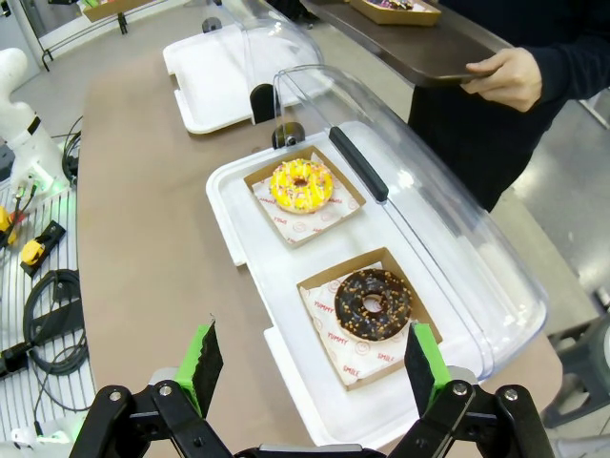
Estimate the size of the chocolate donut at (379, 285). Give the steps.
Physical size: about 9.1 cm
Edges: (335, 304), (410, 304)
Size in pixels = 410 - 335 = 75 px
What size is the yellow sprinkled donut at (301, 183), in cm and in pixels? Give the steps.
Physical size: about 9.3 cm
Edges: (270, 186), (333, 186)
Size in pixels = 333 - 270 = 63 px
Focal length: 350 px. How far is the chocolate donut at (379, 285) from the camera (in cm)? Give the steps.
Distance = focal length * physical size / size in pixels = 350 * 9.1 / 75 = 42.5 cm
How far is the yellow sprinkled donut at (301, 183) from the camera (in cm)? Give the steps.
Distance = focal length * physical size / size in pixels = 350 * 9.3 / 63 = 51.7 cm
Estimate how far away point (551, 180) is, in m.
1.723
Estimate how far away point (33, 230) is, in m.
0.717
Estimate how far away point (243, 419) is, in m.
0.364
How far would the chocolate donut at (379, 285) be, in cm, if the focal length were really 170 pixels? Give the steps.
Distance = focal length * physical size / size in pixels = 170 * 9.1 / 75 = 20.6 cm
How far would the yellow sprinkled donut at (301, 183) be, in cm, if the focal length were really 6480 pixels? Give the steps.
Distance = focal length * physical size / size in pixels = 6480 * 9.3 / 63 = 956.6 cm
